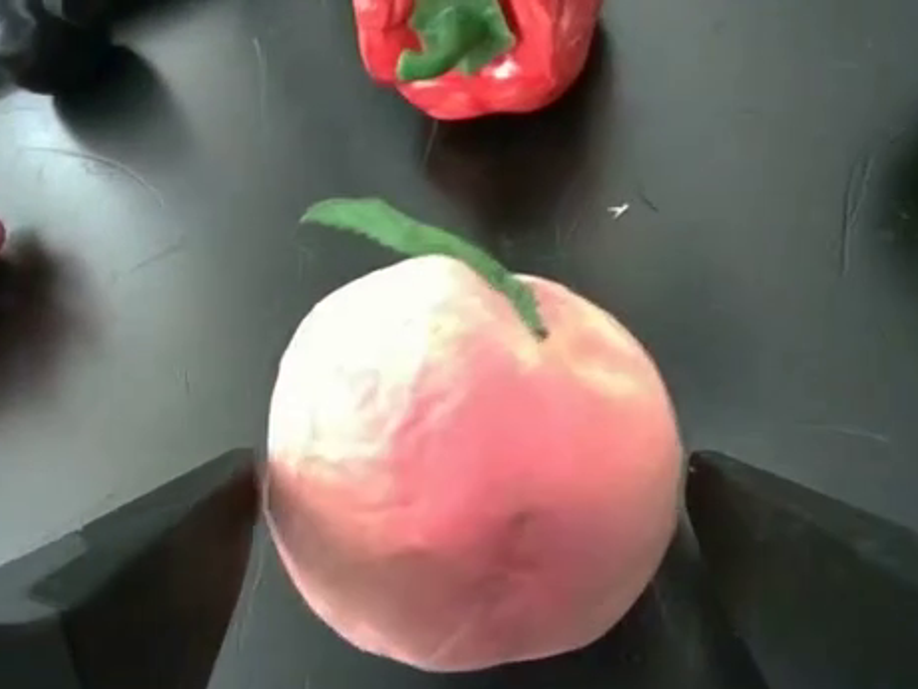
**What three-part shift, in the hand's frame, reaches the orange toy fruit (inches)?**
0.1 in left, 0.6 in up and 0.7 in back in the gripper frame.

